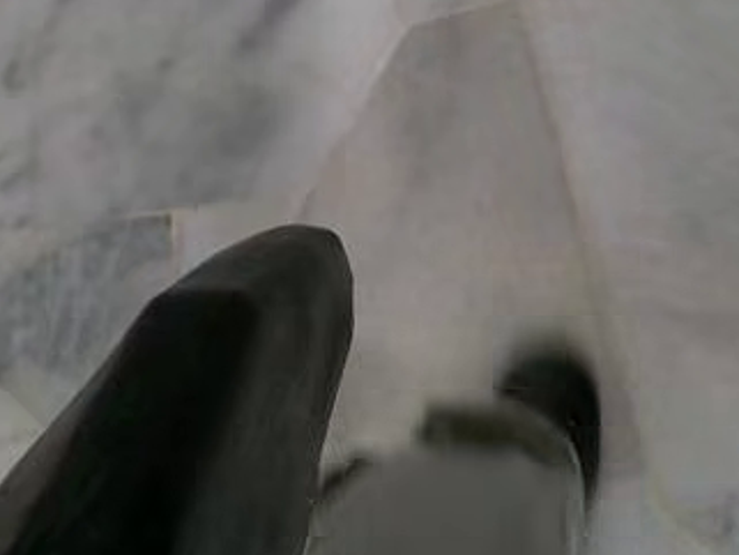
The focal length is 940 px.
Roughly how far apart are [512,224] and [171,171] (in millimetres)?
255

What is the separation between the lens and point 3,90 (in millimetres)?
738

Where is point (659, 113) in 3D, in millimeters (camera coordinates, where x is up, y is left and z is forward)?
(112, -198, 612)

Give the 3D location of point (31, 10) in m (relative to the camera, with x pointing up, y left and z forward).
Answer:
(0.204, 0.254, 0.728)

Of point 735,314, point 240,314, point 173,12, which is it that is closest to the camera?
point 240,314

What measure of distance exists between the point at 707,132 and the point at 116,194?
43.2 cm

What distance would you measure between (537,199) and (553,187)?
0.045 feet

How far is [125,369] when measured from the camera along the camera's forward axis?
0.07 meters

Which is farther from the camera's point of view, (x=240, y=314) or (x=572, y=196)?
(x=572, y=196)

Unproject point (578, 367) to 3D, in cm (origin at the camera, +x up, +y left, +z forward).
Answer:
(-6.1, -14.4, 63.5)

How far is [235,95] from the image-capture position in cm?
69.1

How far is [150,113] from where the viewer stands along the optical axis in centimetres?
70.8

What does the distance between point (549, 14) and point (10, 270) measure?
1.463 ft

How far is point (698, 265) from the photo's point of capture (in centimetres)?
60.9

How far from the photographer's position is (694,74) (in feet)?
1.98

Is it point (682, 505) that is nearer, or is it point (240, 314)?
point (240, 314)

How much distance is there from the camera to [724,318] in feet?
1.99

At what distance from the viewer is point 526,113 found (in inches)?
25.09

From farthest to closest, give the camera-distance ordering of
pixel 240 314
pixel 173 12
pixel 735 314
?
pixel 173 12 → pixel 735 314 → pixel 240 314

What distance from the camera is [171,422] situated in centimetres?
6.4

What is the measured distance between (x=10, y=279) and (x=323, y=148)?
10.35 inches

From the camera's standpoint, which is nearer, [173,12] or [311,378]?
[311,378]

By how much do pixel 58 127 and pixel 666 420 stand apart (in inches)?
19.36
